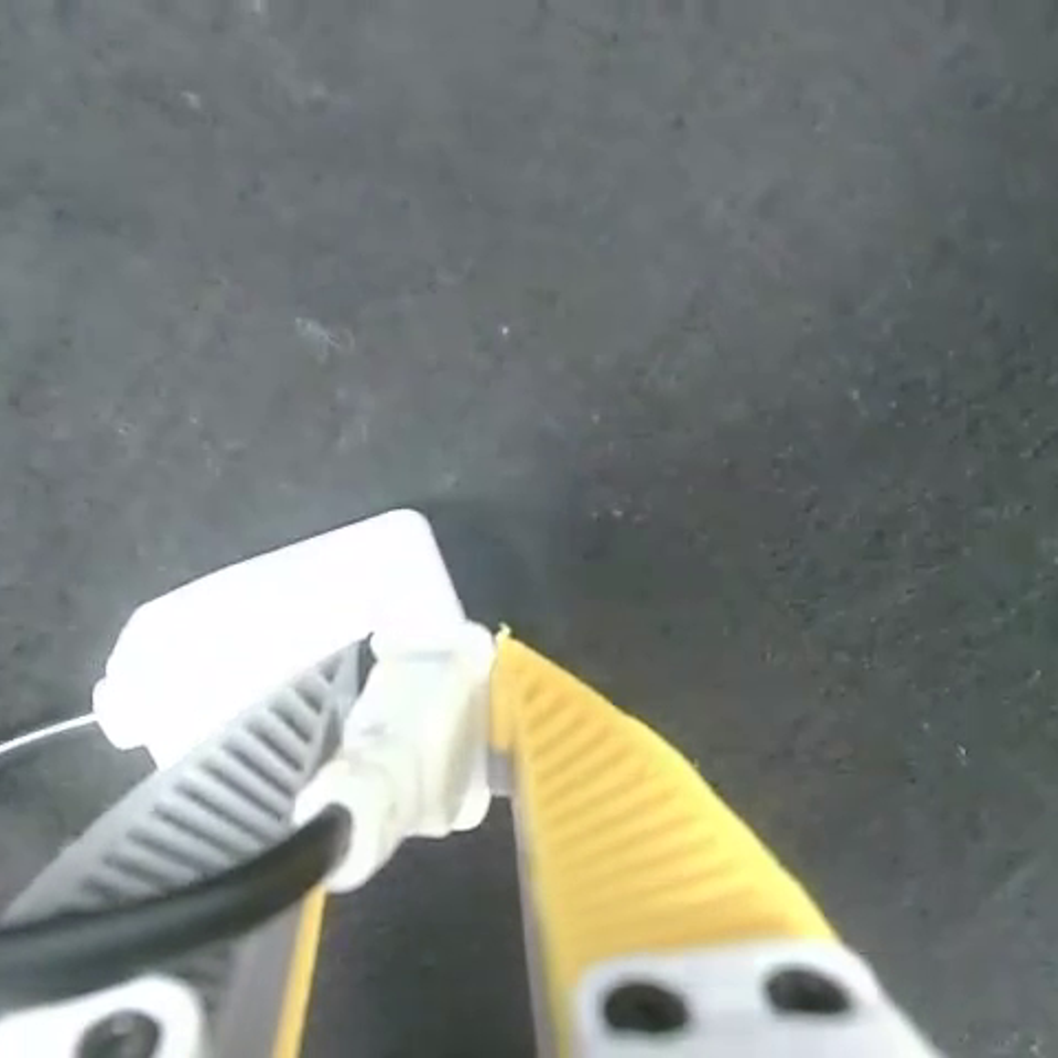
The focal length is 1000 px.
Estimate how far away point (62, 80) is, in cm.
12.2
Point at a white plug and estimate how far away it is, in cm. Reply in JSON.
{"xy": [411, 761], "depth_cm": 10.7}
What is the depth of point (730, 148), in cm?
12.7
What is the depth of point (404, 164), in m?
0.127
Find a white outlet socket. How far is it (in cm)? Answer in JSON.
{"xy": [263, 629], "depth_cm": 13.7}
